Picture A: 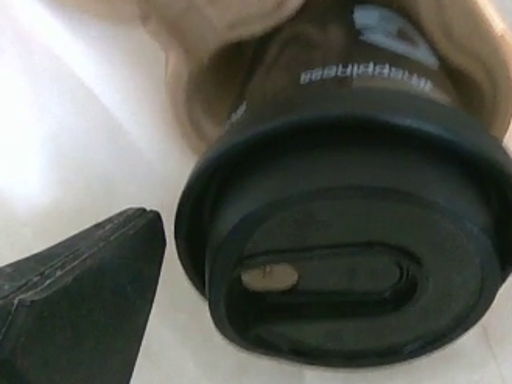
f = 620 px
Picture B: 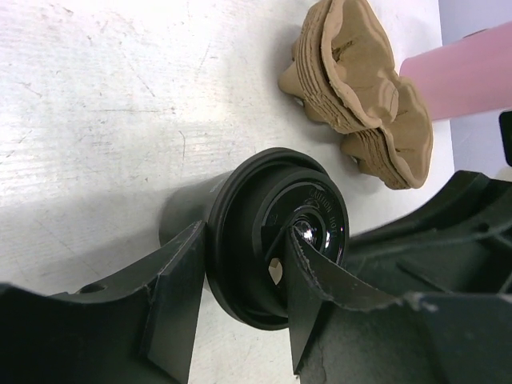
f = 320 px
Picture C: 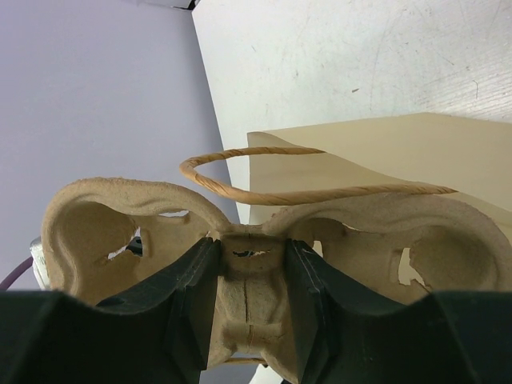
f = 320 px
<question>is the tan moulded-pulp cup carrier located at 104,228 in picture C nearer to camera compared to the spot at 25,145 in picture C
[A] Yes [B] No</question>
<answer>[A] Yes</answer>
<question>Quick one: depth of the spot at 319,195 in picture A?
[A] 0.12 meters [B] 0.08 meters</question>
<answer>[A] 0.12 meters</answer>
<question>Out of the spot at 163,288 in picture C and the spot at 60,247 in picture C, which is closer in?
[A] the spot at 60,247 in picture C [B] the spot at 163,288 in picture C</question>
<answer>[B] the spot at 163,288 in picture C</answer>
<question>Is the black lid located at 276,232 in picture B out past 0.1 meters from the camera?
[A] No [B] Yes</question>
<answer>[B] Yes</answer>
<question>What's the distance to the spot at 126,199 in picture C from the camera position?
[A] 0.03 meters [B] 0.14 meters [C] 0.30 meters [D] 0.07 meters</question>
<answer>[B] 0.14 meters</answer>
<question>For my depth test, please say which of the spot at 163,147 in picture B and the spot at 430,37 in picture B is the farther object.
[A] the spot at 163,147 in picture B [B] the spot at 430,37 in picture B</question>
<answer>[B] the spot at 430,37 in picture B</answer>
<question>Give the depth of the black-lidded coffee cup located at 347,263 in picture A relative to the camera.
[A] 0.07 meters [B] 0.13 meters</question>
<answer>[B] 0.13 meters</answer>
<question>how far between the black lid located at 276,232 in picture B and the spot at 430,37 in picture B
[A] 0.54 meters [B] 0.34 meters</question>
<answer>[A] 0.54 meters</answer>
